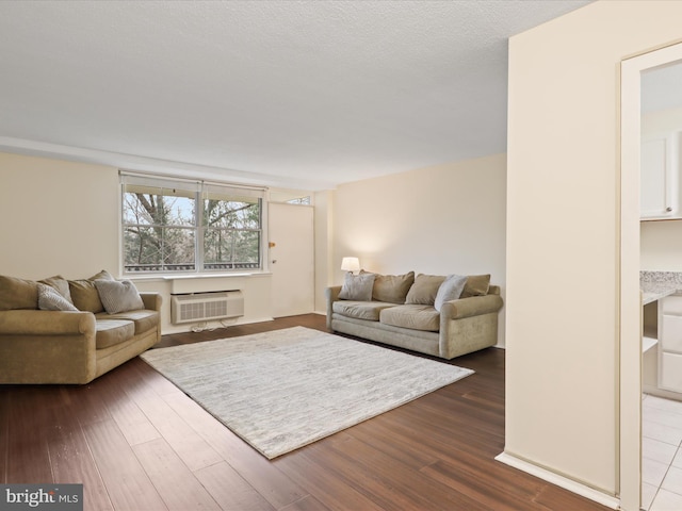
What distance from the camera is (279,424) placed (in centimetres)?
250

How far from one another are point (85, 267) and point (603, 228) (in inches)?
214

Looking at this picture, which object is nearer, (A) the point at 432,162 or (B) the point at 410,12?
(B) the point at 410,12

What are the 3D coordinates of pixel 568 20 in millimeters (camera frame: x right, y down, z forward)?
(1150, -1187, 1870)

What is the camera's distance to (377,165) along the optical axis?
5.28m

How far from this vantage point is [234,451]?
7.09 ft

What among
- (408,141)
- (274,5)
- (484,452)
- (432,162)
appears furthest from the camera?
(432,162)

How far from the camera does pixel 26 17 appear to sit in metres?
1.90

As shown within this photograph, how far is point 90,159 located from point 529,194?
4.87 m

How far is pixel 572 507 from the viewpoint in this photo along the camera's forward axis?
1.68 meters

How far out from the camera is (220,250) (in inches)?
239

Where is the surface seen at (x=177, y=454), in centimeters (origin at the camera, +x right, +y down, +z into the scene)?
(-94, 115, 213)

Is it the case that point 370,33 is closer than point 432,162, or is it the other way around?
point 370,33

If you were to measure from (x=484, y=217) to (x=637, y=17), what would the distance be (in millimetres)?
3191

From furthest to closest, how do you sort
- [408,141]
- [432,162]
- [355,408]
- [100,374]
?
[432,162]
[408,141]
[100,374]
[355,408]

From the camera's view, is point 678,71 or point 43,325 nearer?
point 678,71

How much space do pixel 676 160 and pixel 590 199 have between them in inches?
71.8

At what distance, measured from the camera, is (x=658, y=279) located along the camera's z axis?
9.89 ft

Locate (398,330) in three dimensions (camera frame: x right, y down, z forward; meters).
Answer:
(0.68, 0.90, 4.43)

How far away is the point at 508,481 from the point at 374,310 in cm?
296

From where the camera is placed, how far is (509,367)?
210 cm

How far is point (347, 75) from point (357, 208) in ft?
12.9

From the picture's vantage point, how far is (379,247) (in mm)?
6102
